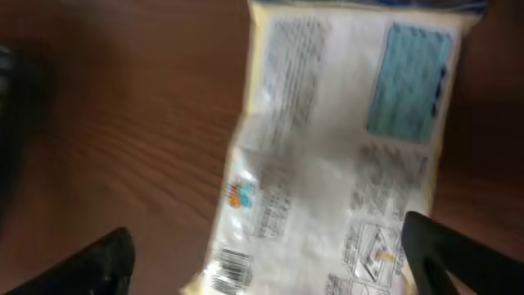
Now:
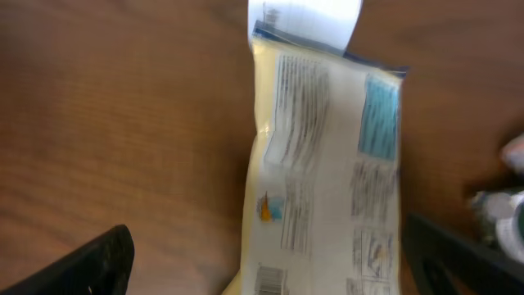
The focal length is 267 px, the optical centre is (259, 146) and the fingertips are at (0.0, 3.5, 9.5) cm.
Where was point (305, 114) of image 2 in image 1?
[290, 92]
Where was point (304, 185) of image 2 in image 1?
[285, 173]
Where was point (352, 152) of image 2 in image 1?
[357, 133]
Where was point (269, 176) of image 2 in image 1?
[243, 164]
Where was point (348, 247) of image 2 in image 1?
[339, 242]
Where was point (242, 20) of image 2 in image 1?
out of view
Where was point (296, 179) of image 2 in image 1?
[275, 166]
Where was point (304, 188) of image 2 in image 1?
[285, 175]
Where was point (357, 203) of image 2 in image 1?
[358, 194]
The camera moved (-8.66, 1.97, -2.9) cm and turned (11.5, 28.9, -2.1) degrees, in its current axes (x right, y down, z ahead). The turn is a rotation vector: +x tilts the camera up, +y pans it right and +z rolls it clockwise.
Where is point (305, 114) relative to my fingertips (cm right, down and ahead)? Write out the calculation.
Same point in image 1: (290, 92)
Lens distortion: small
Without the rotation = (290, 92) rotated by (-11.5, -28.9, 2.1) degrees = (151, 144)
Disparity in x = 151 - 305 = -154 px
Pixels from centre = 151 - 259 = -108 px
Depth = (focal length * move right - pixels from centre * move ahead) / disparity = (267 * (-8.66) - (-108) * (-2.9)) / (-154) = (-2312.22 - 313.2) / (-154) = -2625.42 / (-154) = 17.0 cm
Right of the camera = (x - centre x) * depth / focal length = (305 - 259) * 17.0 / 267 = 2.9 cm
Down from the camera = (y - centre y) * depth / focal length = (114 - 146) * 17.0 / 267 = -2.0 cm
Offset = (right, down, depth) - fingertips = (2.9, -2.0, 17.0) - (0.0, 3.5, 9.5) = (2.9, -5.5, 7.5) cm
Between the fingers? no
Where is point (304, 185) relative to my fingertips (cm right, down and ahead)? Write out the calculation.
Same point in image 1: (285, 173)
Lens distortion: small
Without the rotation = (285, 173) rotated by (-11.5, -28.9, 2.1) degrees = (139, 234)
Disparity in x = 139 - 304 = -165 px
Pixels from centre = 139 - 259 = -120 px
Depth = (focal length * move right - pixels from centre * move ahead) / disparity = (267 * (-8.66) - (-120) * (-2.9)) / (-165) = (-2312.22 - 348) / (-165) = -2660.22 / (-165) = 16.1 cm
Right of the camera = (x - centre x) * depth / focal length = (304 - 259) * 16.1 / 267 = 2.7 cm
Down from the camera = (y - centre y) * depth / focal length = (185 - 146) * 16.1 / 267 = 2.4 cm
Offset = (right, down, depth) - fingertips = (2.7, 2.4, 16.1) - (0.0, 3.5, 9.5) = (2.7, -1.1, 6.6) cm
Between the fingers? no
